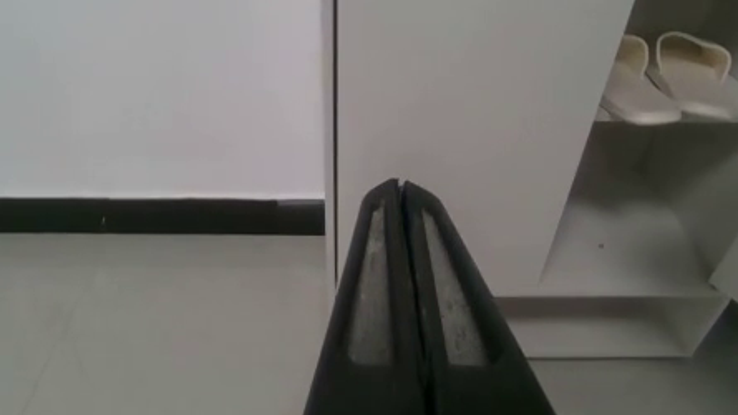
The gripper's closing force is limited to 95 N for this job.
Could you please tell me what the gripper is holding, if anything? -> Nothing at all
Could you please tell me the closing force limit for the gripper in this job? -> The closing force limit is 95 N.
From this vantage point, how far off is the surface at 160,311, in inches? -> 31.6
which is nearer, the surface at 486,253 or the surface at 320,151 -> surface at 486,253
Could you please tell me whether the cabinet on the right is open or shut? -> The cabinet is open.
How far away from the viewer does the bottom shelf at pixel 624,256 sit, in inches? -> 28.9
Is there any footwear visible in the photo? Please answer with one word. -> Yes
